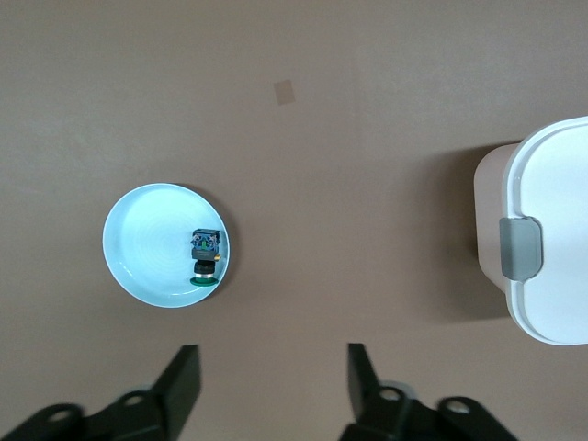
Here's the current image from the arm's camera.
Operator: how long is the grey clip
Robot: About 2.6 inches.
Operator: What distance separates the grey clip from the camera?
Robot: About 14.1 inches.
